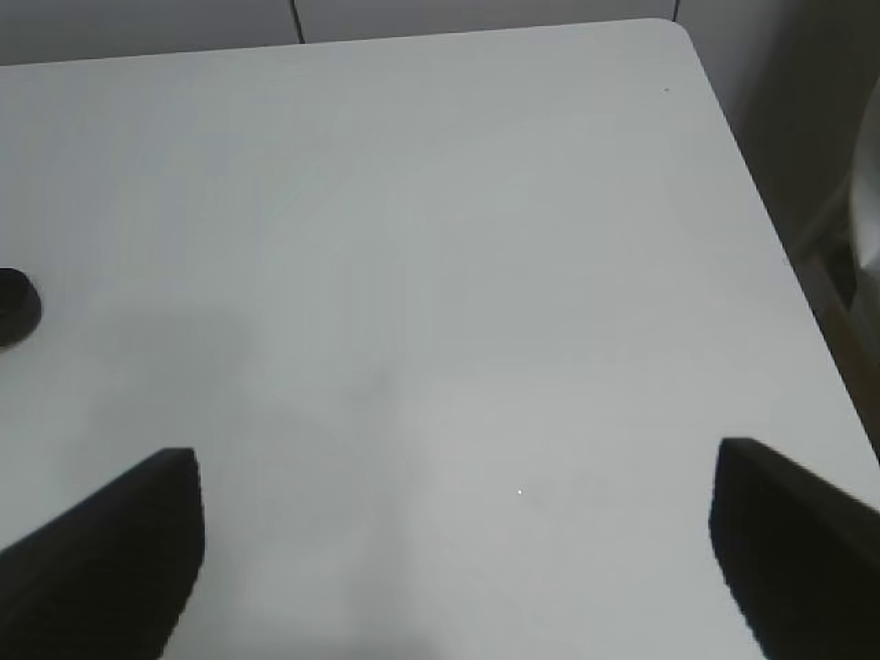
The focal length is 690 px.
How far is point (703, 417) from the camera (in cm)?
41.8
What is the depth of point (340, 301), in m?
0.471
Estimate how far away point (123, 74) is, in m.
0.614
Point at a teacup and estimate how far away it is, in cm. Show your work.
Pixel: (15, 307)
Edges: (21, 271), (21, 341)
Size in the image = 341 − 271 = 70 px
True size ≈ 4.7 cm
Distance from the camera = focal length × true size / size in the image = 690 × 4.7 / 70 = 46.3 cm
